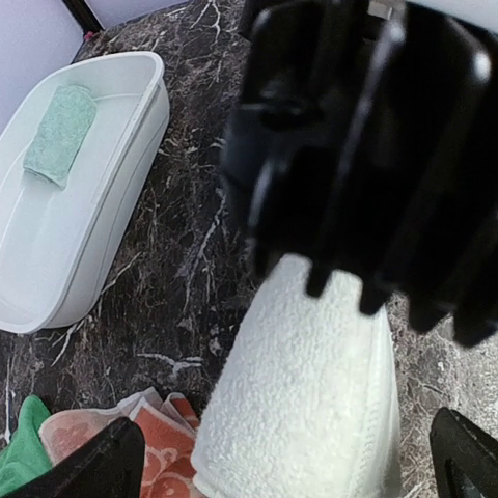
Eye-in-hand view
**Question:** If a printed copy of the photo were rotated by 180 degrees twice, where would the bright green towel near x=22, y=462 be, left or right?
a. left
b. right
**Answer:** a. left

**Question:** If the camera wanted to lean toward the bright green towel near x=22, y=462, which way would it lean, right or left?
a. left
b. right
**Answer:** a. left

